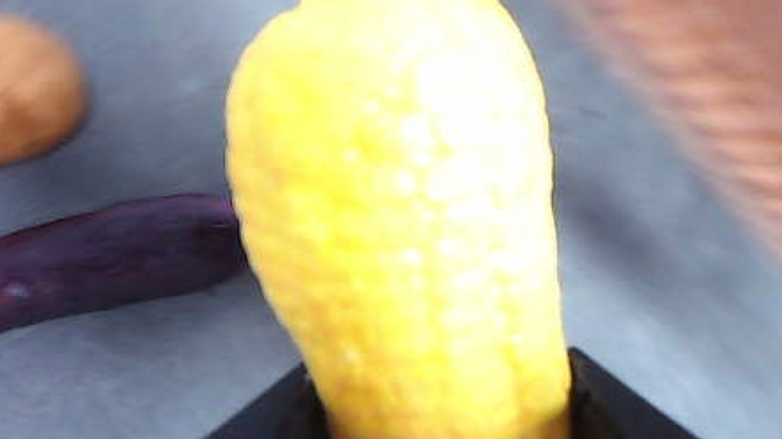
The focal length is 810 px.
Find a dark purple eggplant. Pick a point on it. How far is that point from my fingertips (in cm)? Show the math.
Where the fingertips would meet: at (448, 375), depth: about 13.3 cm
Dark purple eggplant: at (124, 254), depth: about 31.9 cm
Ahead = object depth - fingertip depth = 31.9 - 13.3 = 18.6 cm
Right of the fingertips: about -12.8 cm
Down from the fingertips: about -1.0 cm
Total distance = sqrt(ahead^2 + right^2 + down^2) = sqrt(18.6^2 + (-12.8)^2 + (-1.0)^2) = 22.6 cm
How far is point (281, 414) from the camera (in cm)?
15.6
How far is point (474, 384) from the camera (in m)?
0.140
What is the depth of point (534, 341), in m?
0.144
